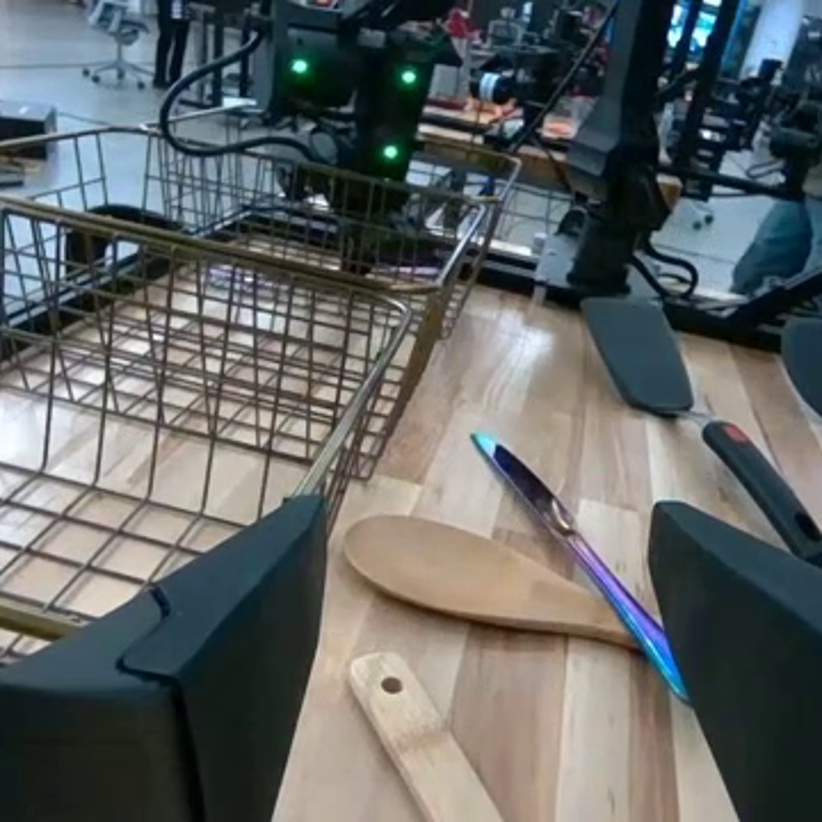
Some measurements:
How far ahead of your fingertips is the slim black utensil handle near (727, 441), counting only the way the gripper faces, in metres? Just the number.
0.350
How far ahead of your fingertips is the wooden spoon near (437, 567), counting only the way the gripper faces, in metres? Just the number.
0.216
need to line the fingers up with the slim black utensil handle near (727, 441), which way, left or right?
right
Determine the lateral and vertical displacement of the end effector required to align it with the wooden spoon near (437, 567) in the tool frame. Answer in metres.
left: 0.007 and down: 0.133
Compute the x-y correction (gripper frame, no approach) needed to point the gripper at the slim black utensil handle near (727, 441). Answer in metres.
right: 0.182 and down: 0.120
